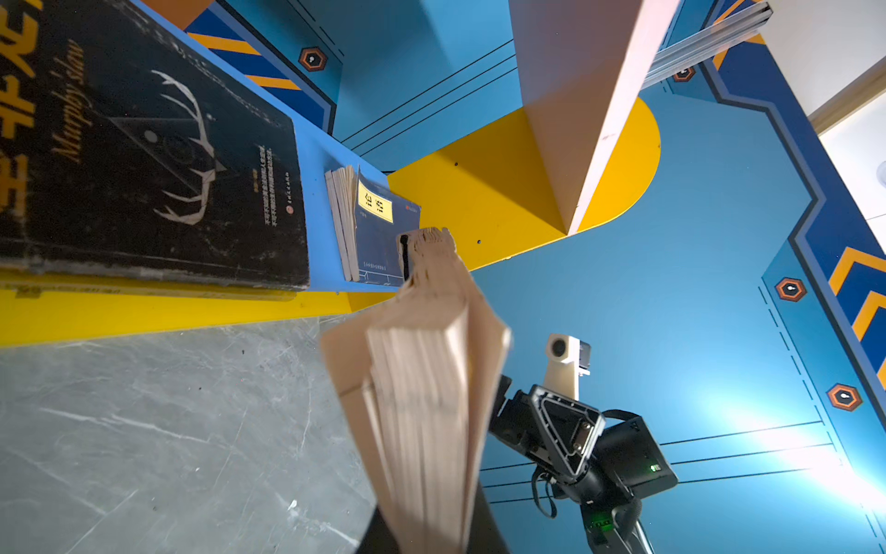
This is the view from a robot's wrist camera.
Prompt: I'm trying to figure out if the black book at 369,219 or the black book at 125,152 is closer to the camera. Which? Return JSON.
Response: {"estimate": "black book at 125,152"}

